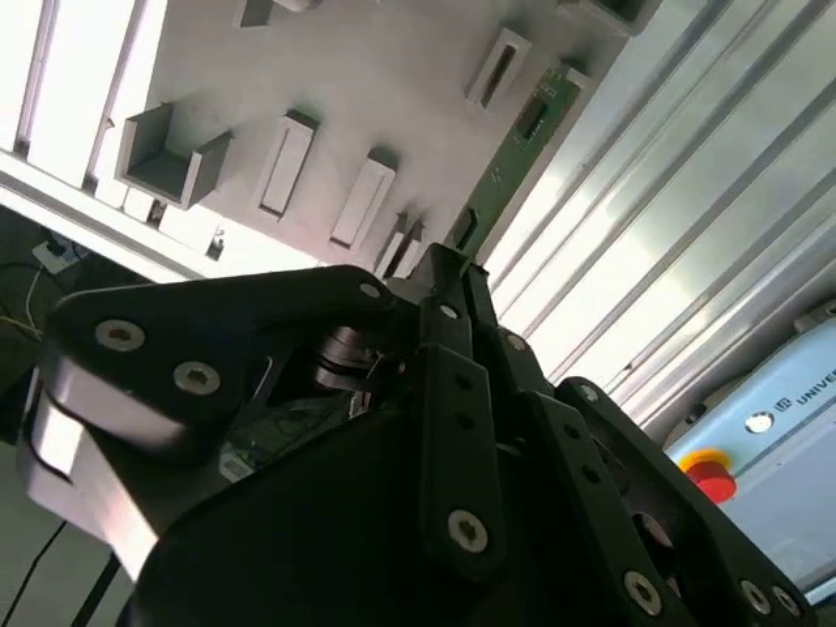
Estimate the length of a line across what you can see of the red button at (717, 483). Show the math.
True span ~ 2.9 cm
Edge pixels: (698, 463), (731, 497)
Span in the image = sqrt((731 - 698)**2 + (497 - 463)**2) = 47 px
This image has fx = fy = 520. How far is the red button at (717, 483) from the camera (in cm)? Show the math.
Depth = focal length * true span / span in the image = 520 * 2.9 / 47 = 32.1 cm
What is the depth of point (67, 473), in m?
0.074
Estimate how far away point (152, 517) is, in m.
0.063
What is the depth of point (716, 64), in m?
0.261
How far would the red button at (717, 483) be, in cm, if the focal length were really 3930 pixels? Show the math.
Depth = focal length * true span / span in the image = 3930 * 2.9 / 47 = 242.5 cm
